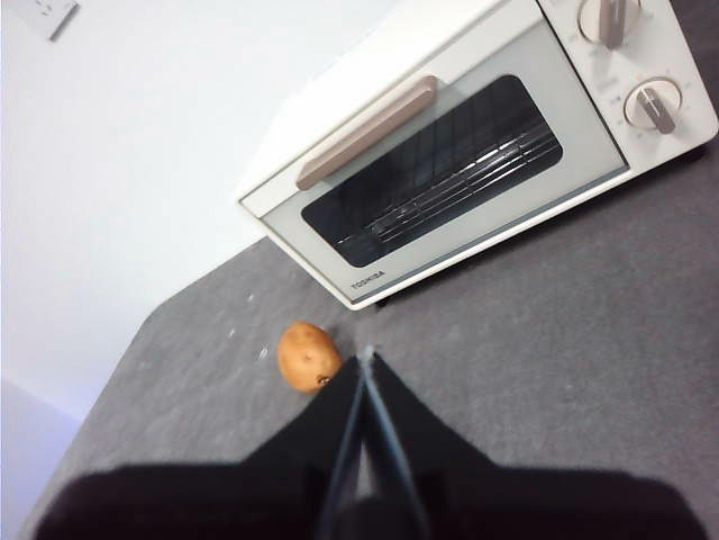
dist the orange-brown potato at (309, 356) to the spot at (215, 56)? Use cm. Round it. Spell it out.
fifty-three centimetres
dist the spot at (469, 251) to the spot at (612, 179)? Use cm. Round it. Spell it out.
thirteen centimetres
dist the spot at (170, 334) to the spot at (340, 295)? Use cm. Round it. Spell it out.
fifty-six centimetres
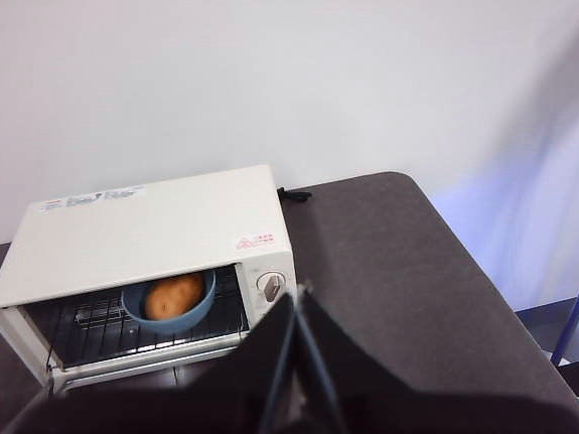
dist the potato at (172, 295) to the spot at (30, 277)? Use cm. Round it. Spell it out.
sixteen centimetres
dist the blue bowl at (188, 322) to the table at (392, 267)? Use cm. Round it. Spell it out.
thirty-eight centimetres
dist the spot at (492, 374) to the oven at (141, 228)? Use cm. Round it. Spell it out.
fifty-two centimetres
